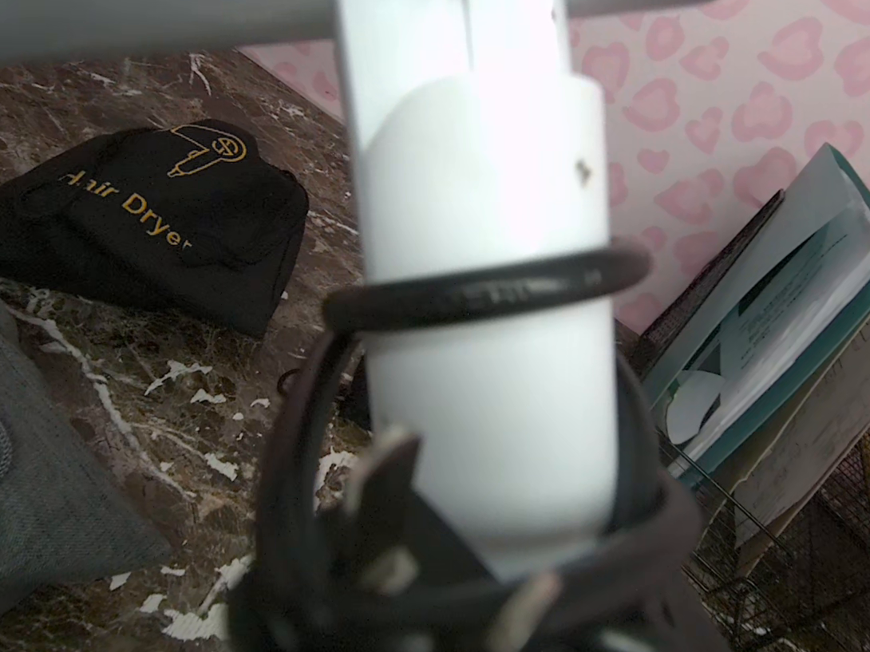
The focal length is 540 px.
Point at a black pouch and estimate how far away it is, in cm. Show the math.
Position in the image: (156, 218)
Endpoints: (101, 300), (141, 128)
Span in pixels = sqrt((141 - 101)^2 + (300 - 128)^2) = 177 px
True span ≈ 12.1 cm
Distance from the camera = focal length * true span / span in pixels = 540 * 12.1 / 177 = 36.9 cm
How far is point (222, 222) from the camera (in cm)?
40.6
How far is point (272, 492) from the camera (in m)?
0.061
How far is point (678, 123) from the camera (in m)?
0.645
